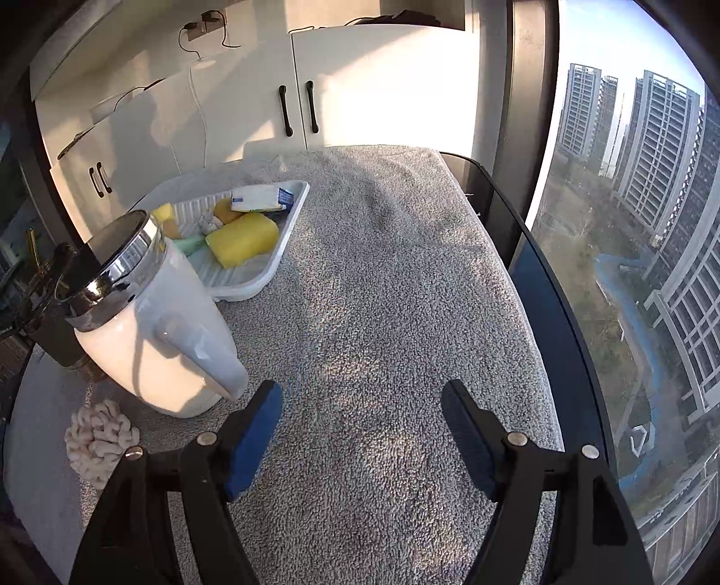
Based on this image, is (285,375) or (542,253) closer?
(285,375)

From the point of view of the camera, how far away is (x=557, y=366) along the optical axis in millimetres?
172

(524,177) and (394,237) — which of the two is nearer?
(394,237)

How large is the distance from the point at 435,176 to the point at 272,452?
40.1 centimetres

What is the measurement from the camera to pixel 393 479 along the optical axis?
0.131 metres

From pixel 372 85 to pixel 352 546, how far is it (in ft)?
2.279

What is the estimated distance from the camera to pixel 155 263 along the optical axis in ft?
0.344

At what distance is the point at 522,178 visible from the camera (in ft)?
1.654

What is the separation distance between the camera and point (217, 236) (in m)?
0.247

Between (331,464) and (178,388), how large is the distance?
9.9 cm

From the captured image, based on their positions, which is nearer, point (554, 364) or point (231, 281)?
point (554, 364)

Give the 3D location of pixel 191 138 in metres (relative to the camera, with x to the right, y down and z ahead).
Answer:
(-0.440, -0.453, 0.512)

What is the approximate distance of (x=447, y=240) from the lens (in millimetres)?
260

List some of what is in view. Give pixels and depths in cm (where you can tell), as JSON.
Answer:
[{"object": "chrome lid", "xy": [113, 279]}, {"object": "cream chenille scrunchie", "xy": [101, 439]}, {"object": "yellow sponge", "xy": [243, 239], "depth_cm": 24.3}, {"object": "window", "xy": [639, 225]}]

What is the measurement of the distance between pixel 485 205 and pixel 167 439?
427mm

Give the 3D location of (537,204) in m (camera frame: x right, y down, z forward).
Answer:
(0.438, -0.269, 0.547)

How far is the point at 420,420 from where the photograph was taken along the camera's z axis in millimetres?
152

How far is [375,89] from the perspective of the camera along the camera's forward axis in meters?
0.450
